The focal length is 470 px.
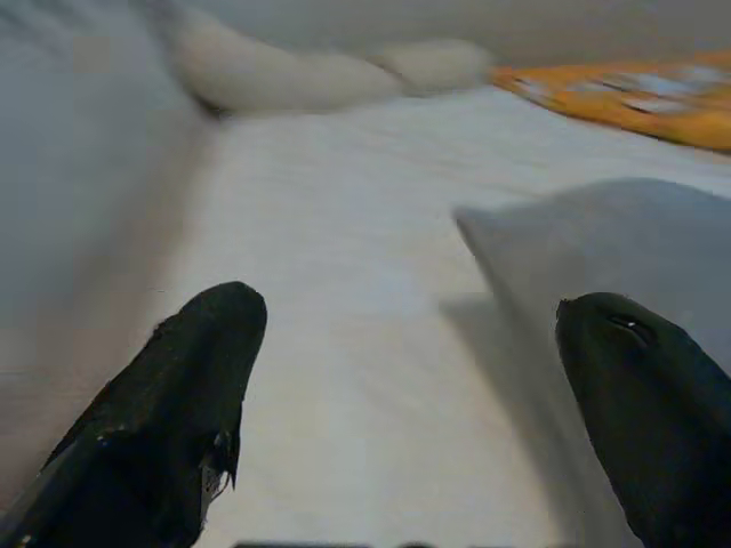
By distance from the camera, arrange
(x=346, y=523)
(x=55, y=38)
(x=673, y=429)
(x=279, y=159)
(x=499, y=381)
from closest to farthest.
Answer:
(x=673, y=429)
(x=346, y=523)
(x=499, y=381)
(x=55, y=38)
(x=279, y=159)

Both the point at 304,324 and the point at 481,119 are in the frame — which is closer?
the point at 304,324

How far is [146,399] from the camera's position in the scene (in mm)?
61

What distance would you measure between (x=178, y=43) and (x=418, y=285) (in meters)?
0.721

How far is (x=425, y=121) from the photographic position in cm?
90.5

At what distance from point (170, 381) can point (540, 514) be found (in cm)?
28.1

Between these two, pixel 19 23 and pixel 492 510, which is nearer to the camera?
pixel 492 510

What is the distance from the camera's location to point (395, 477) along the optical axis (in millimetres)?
300

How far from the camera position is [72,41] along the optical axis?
47.9cm

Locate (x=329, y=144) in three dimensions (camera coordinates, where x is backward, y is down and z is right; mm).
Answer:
(-834, -236, -71)

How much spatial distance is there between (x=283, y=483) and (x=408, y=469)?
0.266ft

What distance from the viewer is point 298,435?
328mm

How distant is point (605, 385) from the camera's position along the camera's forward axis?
0.083 m

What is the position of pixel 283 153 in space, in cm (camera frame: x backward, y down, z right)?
(-81.2, -21.4, -14.9)

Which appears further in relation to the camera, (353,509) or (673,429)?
(353,509)

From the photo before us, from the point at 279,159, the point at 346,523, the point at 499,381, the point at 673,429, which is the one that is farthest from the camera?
the point at 279,159

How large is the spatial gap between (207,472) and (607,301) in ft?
0.250

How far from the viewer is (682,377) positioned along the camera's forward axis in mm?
67

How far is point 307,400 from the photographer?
0.354 meters

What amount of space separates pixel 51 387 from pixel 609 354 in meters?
0.341

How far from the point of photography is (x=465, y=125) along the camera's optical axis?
882 mm

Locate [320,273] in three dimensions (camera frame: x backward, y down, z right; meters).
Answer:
(-0.497, -0.003, -0.052)
